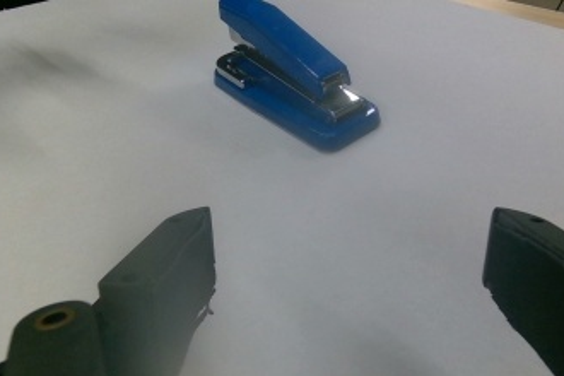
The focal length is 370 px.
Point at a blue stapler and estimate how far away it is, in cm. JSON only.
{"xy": [282, 74], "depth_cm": 23.9}
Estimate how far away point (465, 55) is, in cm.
29.7
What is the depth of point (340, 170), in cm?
20.9
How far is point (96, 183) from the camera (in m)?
0.211
